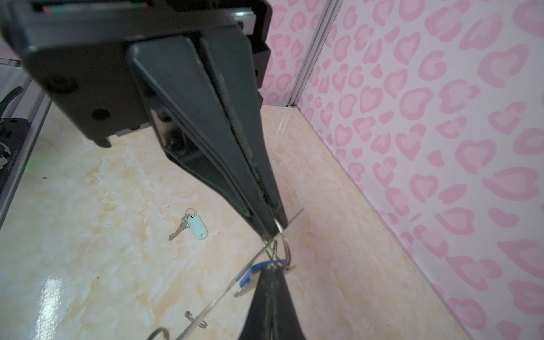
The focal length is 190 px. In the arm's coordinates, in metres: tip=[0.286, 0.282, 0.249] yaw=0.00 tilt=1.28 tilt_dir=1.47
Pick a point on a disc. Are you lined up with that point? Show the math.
Disc: pixel (195, 318)
Spot straight below the gripper: below the image
Gap right in the image ≈ -0.031 m
Gap up in the image ≈ 0.022 m
Image right, in the arm's axes = (cos(yaw), sin(yaw)) = (cos(0.00), sin(0.00)) = (1.000, 0.000)
Image up, in the arm's axes = (-sin(yaw), cos(yaw)) = (0.000, 1.000)
Move = gap right × image right + gap up × image up = -0.031 × (1.000, 0.000) + 0.022 × (0.000, 1.000) = (-0.031, 0.022) m
Goal = tip + move = (0.286, 0.282) + (-0.031, 0.022) = (0.255, 0.304) m
Distance to move = √((-0.031)² + 0.022²) = 0.038 m
Lined up (within 0.02 m)? 0.038 ≥ 0.02, so no
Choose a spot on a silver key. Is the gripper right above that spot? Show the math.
Silver key: pixel (178, 231)
Spot straight below the gripper: below the image
Gap right in the image ≈ -0.092 m
Gap up in the image ≈ 0.134 m
Image right, in the arm's axes = (cos(yaw), sin(yaw)) = (cos(0.00), sin(0.00)) = (1.000, 0.000)
Image up, in the arm's axes = (-sin(yaw), cos(yaw)) = (0.000, 1.000)
Move = gap right × image right + gap up × image up = -0.092 × (1.000, 0.000) + 0.134 × (0.000, 1.000) = (-0.092, 0.134) m
Goal = tip + move = (0.286, 0.282) + (-0.092, 0.134) = (0.194, 0.416) m
Distance to move = √((-0.092)² + 0.134²) = 0.163 m
Lined up (within 0.02 m)? 0.163 ≥ 0.02, so no
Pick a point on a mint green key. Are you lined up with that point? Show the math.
Mint green key: pixel (197, 227)
Spot straight below the gripper: below the image
Gap right in the image ≈ -0.063 m
Gap up in the image ≈ 0.146 m
Image right, in the arm's axes = (cos(yaw), sin(yaw)) = (cos(0.00), sin(0.00)) = (1.000, 0.000)
Image up, in the arm's axes = (-sin(yaw), cos(yaw)) = (0.000, 1.000)
Move = gap right × image right + gap up × image up = -0.063 × (1.000, 0.000) + 0.146 × (0.000, 1.000) = (-0.063, 0.146) m
Goal = tip + move = (0.286, 0.282) + (-0.063, 0.146) = (0.223, 0.428) m
Distance to move = √((-0.063)² + 0.146²) = 0.159 m
Lined up (within 0.02 m)? 0.159 ≥ 0.02, so no
